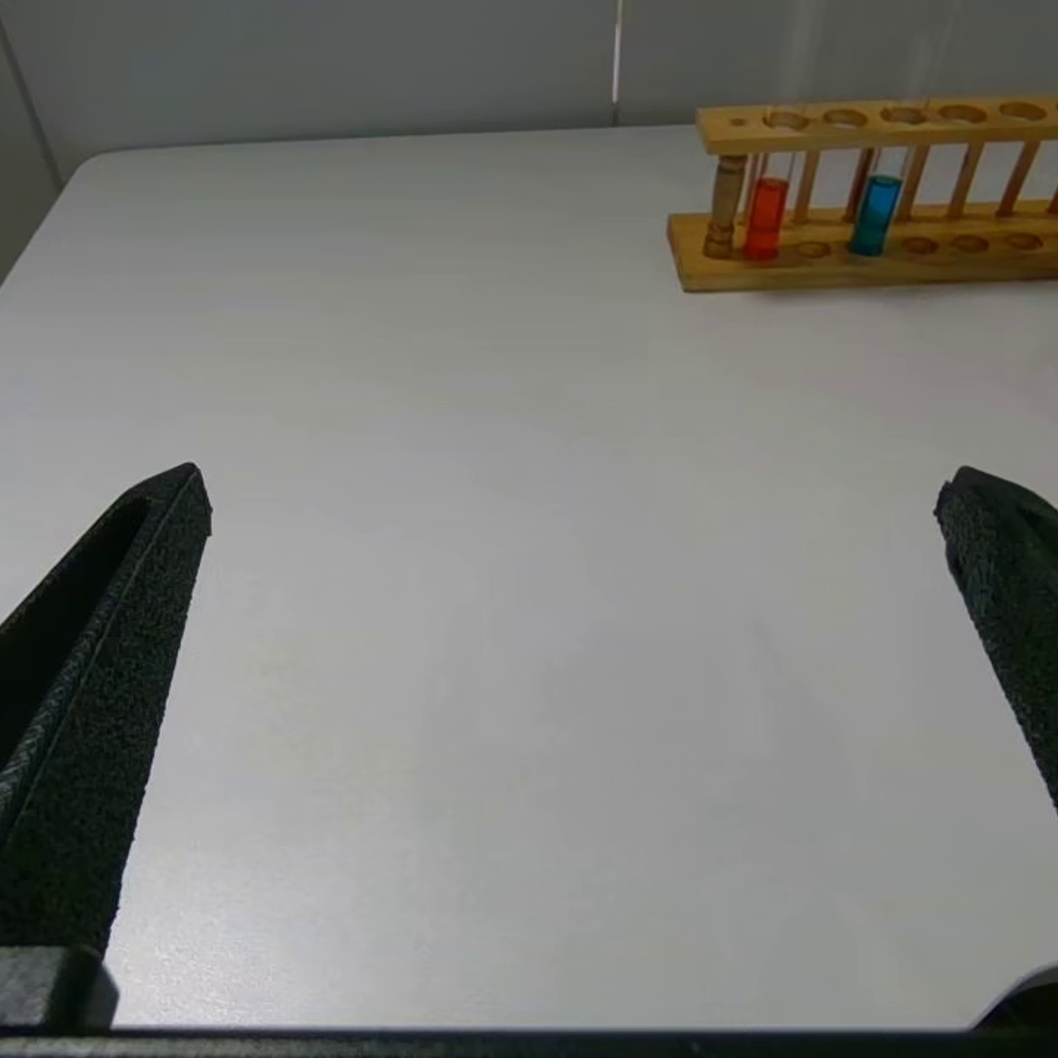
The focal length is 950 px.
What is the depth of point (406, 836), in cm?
30.3
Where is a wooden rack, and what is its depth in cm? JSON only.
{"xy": [960, 240], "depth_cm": 51.8}
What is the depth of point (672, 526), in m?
0.39
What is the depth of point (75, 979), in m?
0.06
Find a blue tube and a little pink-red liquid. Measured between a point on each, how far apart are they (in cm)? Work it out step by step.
Blue tube: at (882, 188), depth: about 48.9 cm
Little pink-red liquid: at (772, 188), depth: about 48.9 cm
Gap in the image plane: about 5.7 cm
Depth gap = 48.9 - 48.9 = 0.0 cm
Total distance = sqrt(gap in the image plane^2 + depth gap^2) = sqrt(5.7^2 + 0.0^2) = 5.7 cm
